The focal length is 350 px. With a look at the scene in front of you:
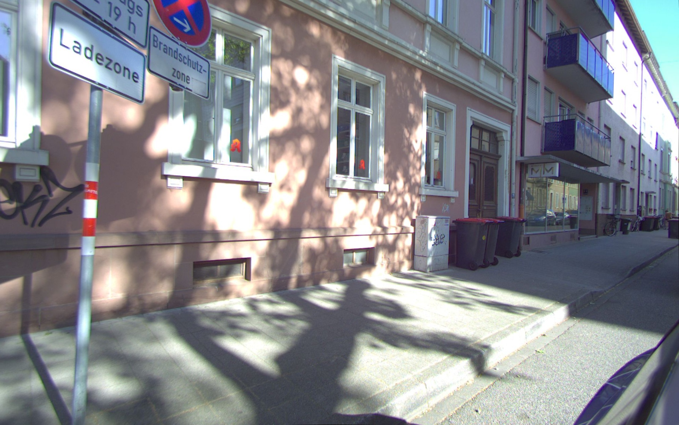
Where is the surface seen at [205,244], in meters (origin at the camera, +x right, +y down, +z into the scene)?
(-1.61, 0.43, 4.37)

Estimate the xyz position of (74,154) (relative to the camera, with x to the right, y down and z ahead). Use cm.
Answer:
(-263, -52, 354)

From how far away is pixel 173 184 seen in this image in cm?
417

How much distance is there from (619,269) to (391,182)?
20.7ft

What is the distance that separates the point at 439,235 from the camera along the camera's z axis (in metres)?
7.12

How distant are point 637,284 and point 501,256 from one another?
2763 millimetres

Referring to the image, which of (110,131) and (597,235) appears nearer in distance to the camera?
(110,131)

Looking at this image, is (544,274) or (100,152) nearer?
(100,152)

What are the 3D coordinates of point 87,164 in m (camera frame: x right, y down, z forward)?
(-2.55, -0.43, 3.61)

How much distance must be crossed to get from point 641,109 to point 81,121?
3178cm

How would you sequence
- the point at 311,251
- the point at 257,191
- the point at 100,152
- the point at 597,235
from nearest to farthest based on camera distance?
the point at 100,152 → the point at 257,191 → the point at 311,251 → the point at 597,235

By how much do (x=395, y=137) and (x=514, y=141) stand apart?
5.42m

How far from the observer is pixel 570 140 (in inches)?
452

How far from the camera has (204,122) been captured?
502 centimetres

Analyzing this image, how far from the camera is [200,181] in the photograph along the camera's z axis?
4.37 metres

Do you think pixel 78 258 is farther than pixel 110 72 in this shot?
Yes

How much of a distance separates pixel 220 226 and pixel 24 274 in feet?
6.38

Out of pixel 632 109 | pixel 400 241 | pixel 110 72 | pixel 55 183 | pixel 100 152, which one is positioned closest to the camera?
pixel 110 72

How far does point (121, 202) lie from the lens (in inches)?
151

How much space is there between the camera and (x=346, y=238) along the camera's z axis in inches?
234

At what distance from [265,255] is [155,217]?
149 cm

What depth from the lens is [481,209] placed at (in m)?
9.62

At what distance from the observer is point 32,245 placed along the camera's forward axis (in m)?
3.29
